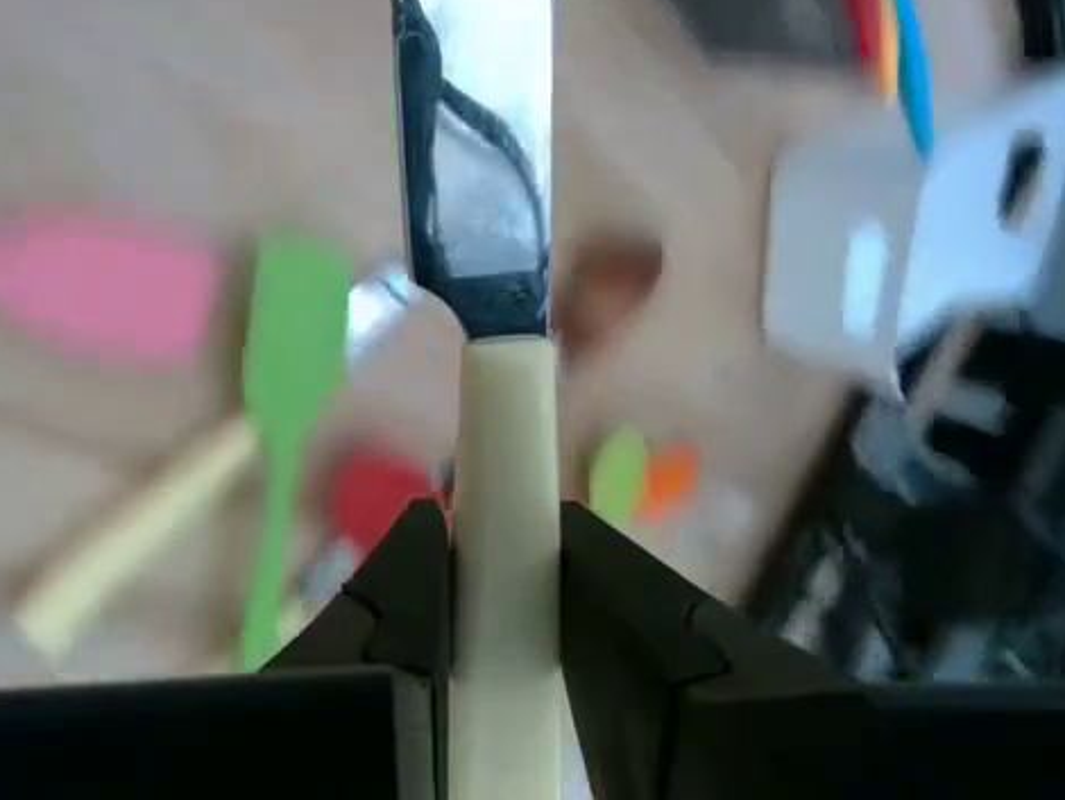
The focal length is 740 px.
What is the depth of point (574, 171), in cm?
31.4
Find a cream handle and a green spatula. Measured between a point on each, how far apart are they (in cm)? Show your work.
Cream handle: pixel (100, 560), depth ≈ 24.3 cm
Green spatula: pixel (302, 275), depth ≈ 23.9 cm
Offset in the image plane ≈ 11.6 cm
Depth offset = 24.3 - 23.9 = 0.4 cm
Total distance = √(offset in the image plane² + depth offset²) = √(11.6² + 0.4²) = 11.6 cm
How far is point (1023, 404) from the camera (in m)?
0.78
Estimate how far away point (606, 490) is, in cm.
38.4
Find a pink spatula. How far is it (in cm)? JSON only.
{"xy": [100, 286], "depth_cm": 21.2}
